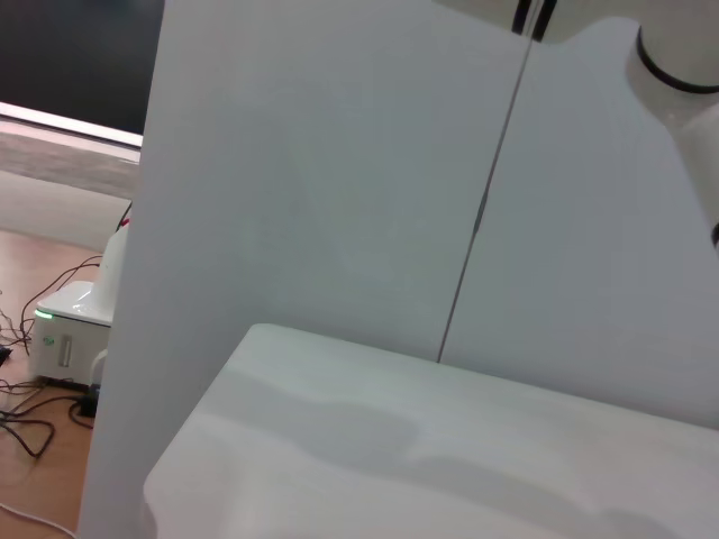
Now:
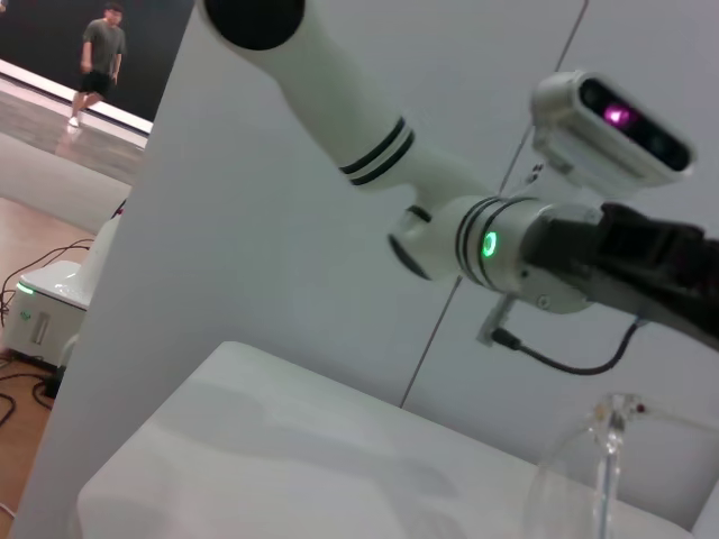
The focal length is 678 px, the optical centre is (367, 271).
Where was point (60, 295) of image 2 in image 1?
[79, 315]
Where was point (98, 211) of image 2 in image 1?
[99, 230]
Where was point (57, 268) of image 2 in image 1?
[71, 290]
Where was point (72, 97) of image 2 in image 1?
[54, 122]
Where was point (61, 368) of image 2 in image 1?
[93, 387]
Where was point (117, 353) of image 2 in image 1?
[149, 354]
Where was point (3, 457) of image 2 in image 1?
[52, 481]
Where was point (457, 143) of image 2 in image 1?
[453, 88]
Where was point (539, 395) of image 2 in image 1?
[574, 329]
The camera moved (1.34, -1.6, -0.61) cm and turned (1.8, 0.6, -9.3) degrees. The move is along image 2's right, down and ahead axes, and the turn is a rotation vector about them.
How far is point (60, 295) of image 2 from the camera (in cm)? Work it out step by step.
Same point in image 1: (79, 315)
Lens distortion: small
Without the rotation = (79, 315) rotated by (-1.8, -0.6, 9.3) degrees = (65, 289)
Parallax in y = 289 - 295 = -6 px, too small to triangulate
Depth ≈ 171.0 cm
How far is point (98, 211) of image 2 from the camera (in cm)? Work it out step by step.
Same point in image 1: (99, 230)
Lens distortion: small
Without the rotation = (99, 230) rotated by (-1.8, -0.6, 9.3) degrees = (100, 208)
Parallax in y = 208 - 211 = -3 px, too small to triangulate
Depth ≈ 306.3 cm
